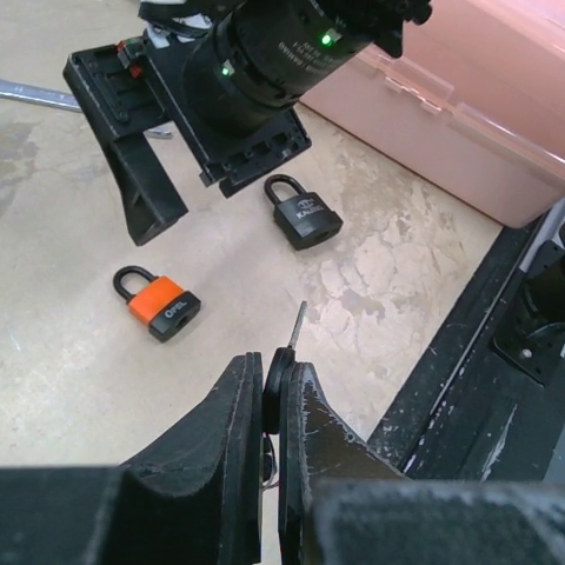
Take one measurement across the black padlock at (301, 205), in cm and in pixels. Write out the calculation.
Physical size ≈ 5.2 cm
Edge pixels: (276, 223), (317, 195)
Size in the image = √((317 − 276)² + (223 − 195)²) = 50 px
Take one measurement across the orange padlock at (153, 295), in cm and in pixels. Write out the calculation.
Physical size ≈ 4.2 cm
Edge pixels: (134, 315), (170, 279)
Size in the image = √((170 − 134)² + (315 − 279)²) = 51 px
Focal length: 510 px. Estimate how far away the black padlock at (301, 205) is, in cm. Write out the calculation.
Depth = focal length × physical size / size in the image = 510 × 5.2 / 50 = 53.0 cm
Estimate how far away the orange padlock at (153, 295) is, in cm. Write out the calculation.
Depth = focal length × physical size / size in the image = 510 × 4.2 / 51 = 42.0 cm
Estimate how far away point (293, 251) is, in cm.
50.9
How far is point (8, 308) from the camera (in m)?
0.393
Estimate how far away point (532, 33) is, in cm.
46.2
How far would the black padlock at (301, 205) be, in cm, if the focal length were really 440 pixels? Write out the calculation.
Depth = focal length × physical size / size in the image = 440 × 5.2 / 50 = 45.8 cm
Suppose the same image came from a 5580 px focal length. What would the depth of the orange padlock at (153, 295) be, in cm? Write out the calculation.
Depth = focal length × physical size / size in the image = 5580 × 4.2 / 51 = 459.5 cm
